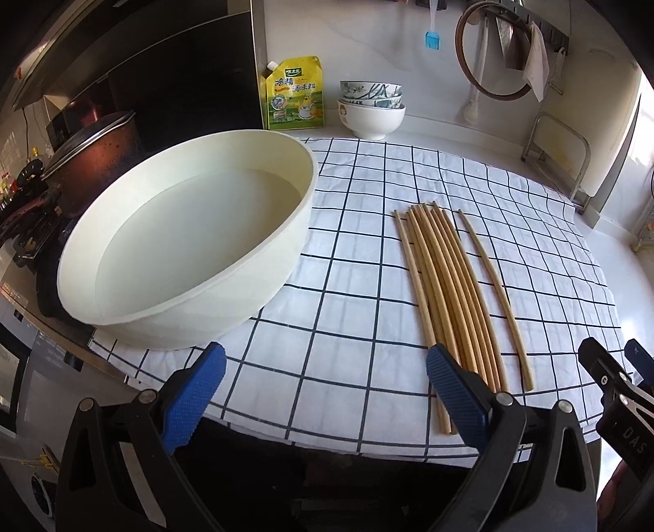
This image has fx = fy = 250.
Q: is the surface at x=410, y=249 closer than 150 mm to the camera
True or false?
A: false
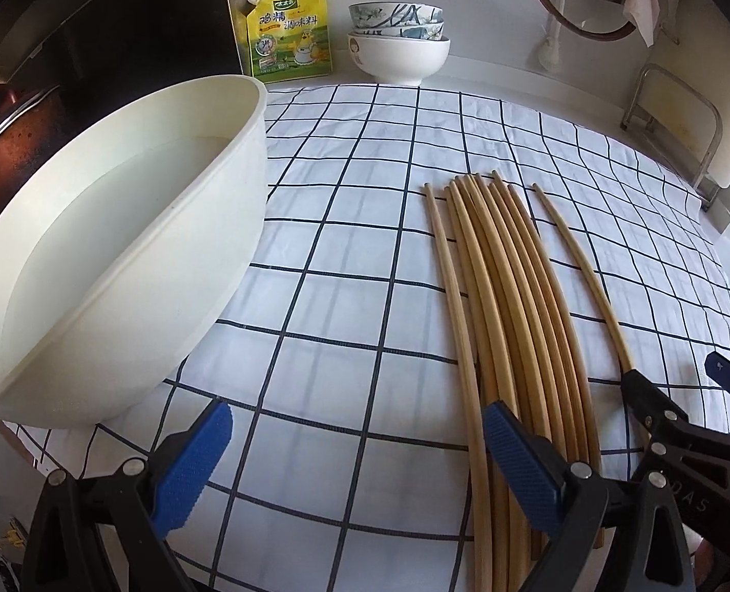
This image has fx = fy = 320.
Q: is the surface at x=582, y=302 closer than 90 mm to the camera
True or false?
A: false
